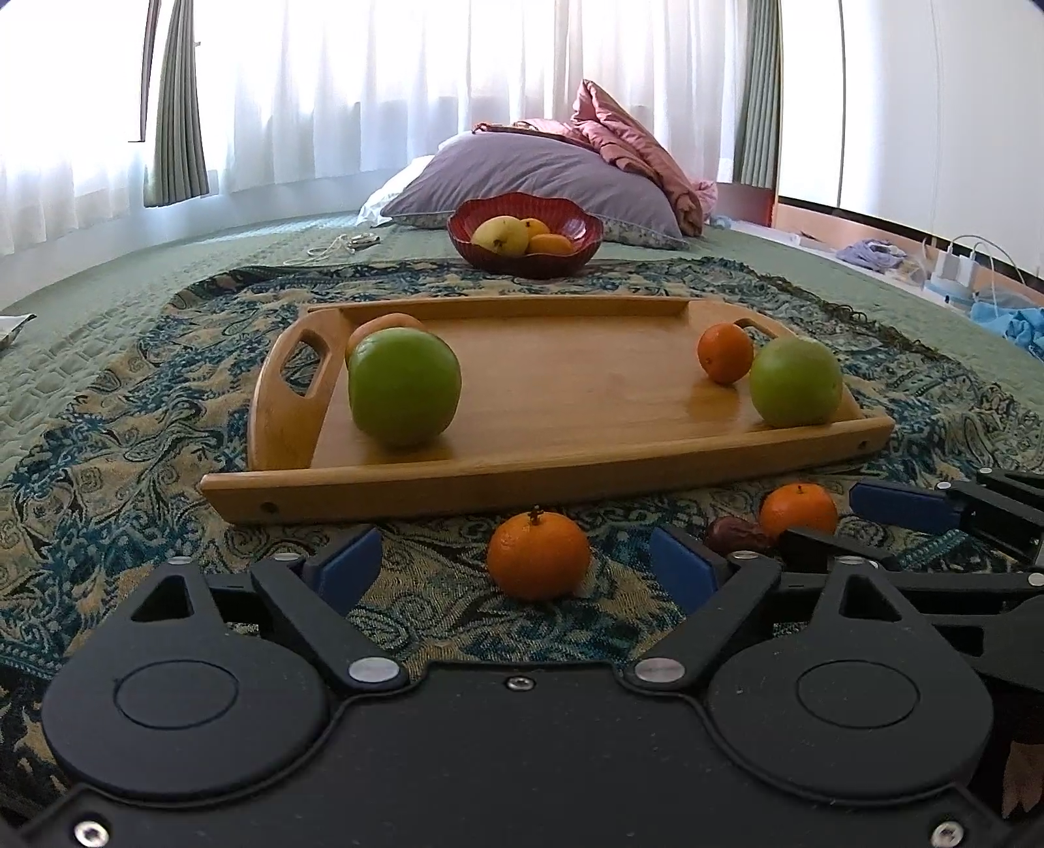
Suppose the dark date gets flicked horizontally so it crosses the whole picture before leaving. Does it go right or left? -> left
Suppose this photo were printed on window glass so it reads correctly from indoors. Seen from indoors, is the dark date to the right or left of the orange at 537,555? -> right
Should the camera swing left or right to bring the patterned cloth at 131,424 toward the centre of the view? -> left
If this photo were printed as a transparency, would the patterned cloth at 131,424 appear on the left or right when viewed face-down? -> right
